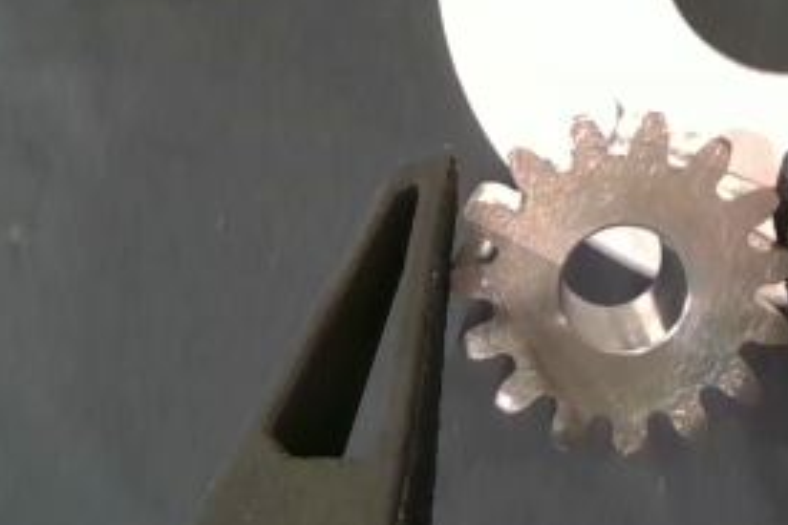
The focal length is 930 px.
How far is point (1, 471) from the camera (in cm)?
19.2
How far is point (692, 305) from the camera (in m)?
0.112
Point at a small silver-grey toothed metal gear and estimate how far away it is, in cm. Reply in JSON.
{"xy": [628, 360], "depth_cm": 11.3}
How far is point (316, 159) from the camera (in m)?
0.188
